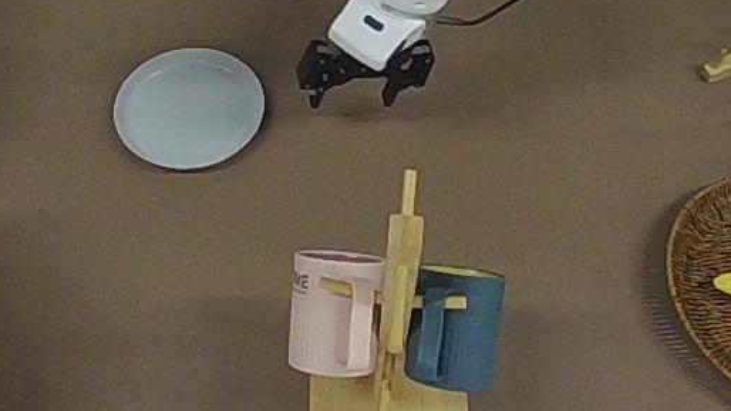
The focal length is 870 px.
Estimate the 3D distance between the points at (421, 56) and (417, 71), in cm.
2.6
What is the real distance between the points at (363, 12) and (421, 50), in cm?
14.8
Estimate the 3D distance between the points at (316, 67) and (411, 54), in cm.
11.2
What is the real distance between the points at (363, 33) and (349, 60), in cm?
10.8
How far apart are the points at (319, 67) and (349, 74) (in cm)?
3.6
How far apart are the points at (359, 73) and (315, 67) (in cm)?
5.0
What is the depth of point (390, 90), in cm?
103.5
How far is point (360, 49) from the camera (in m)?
0.843
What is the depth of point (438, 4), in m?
0.853
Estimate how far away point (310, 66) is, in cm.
95.4
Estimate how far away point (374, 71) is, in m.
0.983
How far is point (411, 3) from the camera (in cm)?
83.9
